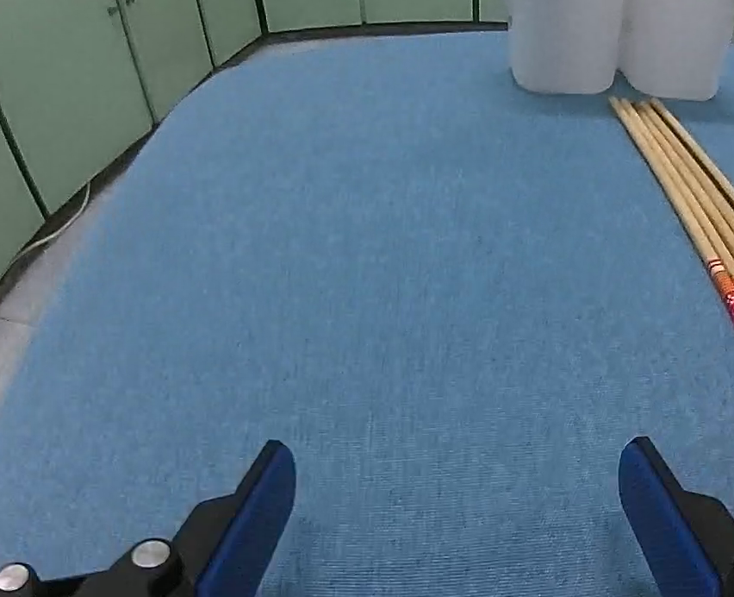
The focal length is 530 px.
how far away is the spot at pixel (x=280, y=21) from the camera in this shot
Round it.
83 inches

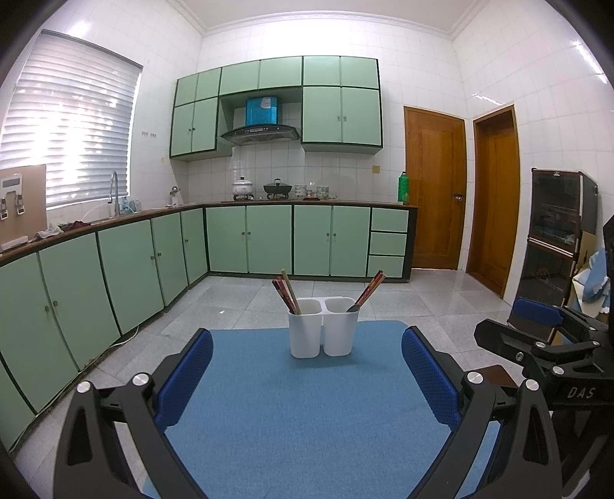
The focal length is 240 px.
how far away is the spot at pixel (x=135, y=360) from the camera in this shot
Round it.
40 inches

